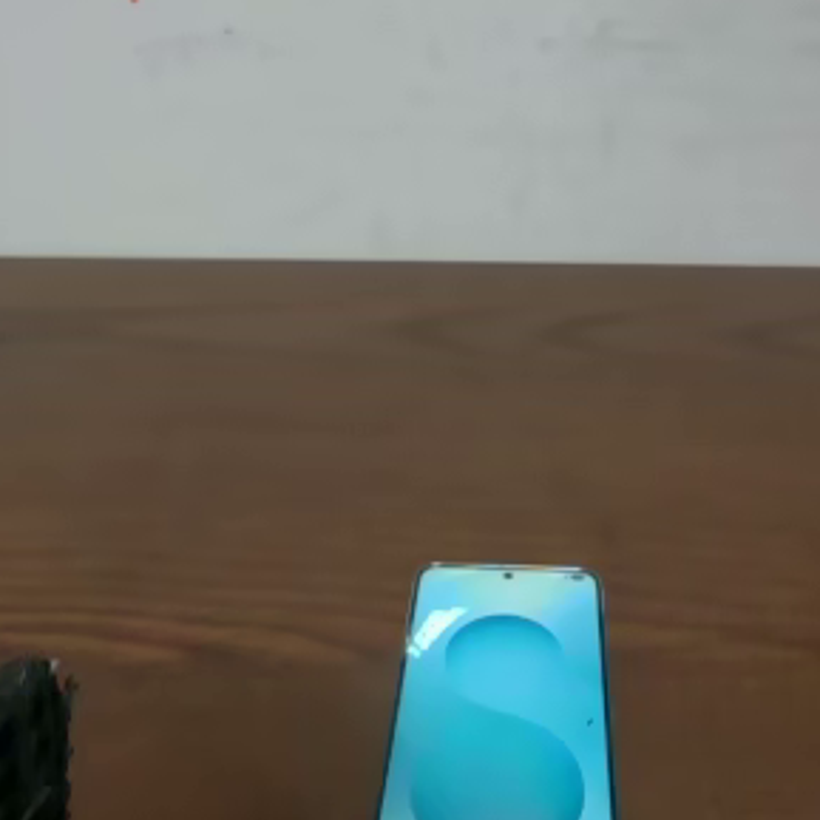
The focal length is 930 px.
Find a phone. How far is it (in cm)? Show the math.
Location: (495, 798)
Opposite edges: (392, 732), (608, 732)
Size in pixels = 608 - 392 = 216 px
True size ~ 6.7 cm
Distance = focal length * true size / size in pixels = 930 * 6.7 / 216 = 28.8 cm
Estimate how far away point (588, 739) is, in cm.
28.4
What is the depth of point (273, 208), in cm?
60.0
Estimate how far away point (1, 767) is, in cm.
8.4
